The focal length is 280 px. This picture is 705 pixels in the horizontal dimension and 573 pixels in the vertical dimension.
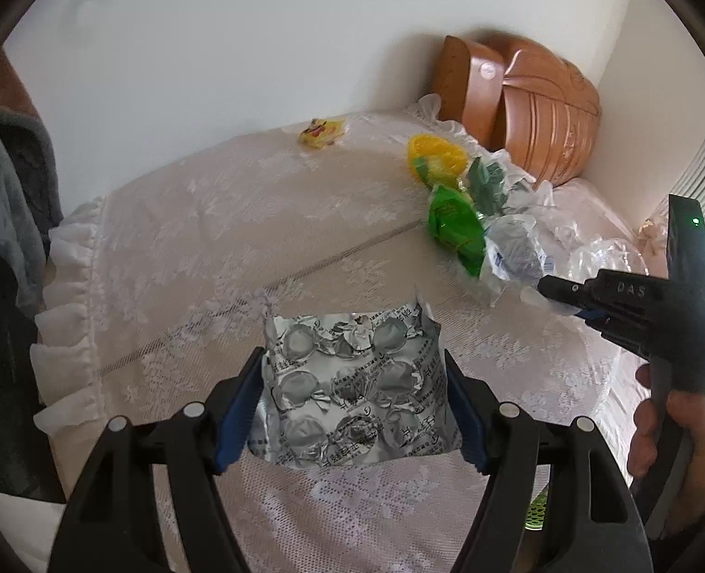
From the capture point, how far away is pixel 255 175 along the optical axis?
32.6cm

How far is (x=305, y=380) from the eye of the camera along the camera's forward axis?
0.364 feet

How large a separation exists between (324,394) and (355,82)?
51.1 centimetres

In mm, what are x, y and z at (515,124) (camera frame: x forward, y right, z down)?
(516, 394, -388)

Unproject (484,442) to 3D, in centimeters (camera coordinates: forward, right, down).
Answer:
(6.3, 3.6, 4.3)

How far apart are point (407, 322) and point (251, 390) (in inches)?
2.91

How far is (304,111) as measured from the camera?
0.42 m

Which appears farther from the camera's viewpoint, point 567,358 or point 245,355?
point 567,358

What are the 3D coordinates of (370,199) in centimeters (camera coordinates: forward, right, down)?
(31.8, 2.1, -10.1)

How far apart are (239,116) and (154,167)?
15.6 centimetres

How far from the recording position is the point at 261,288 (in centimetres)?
23.9

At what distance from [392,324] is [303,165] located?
292mm

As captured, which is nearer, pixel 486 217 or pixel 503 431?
pixel 503 431

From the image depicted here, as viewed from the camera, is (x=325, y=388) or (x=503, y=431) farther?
(x=325, y=388)

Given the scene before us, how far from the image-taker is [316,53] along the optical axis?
334mm

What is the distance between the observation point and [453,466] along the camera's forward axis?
0.577 feet

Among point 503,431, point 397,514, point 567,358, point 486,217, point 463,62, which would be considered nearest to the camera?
point 503,431

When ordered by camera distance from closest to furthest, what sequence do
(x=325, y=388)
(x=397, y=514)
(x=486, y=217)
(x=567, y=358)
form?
(x=325, y=388) → (x=397, y=514) → (x=567, y=358) → (x=486, y=217)

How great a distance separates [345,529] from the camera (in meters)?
0.14

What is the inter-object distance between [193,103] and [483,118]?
54.8 centimetres

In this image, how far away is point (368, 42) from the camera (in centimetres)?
35.3

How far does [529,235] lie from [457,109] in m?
0.39

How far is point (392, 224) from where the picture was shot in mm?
300
